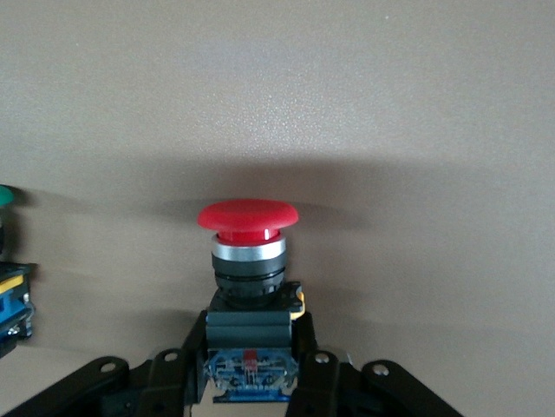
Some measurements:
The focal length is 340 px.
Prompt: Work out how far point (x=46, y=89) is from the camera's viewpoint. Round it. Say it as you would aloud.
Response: fifteen centimetres

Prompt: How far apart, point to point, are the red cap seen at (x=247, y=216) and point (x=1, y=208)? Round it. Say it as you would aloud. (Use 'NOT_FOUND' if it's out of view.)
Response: thirteen centimetres

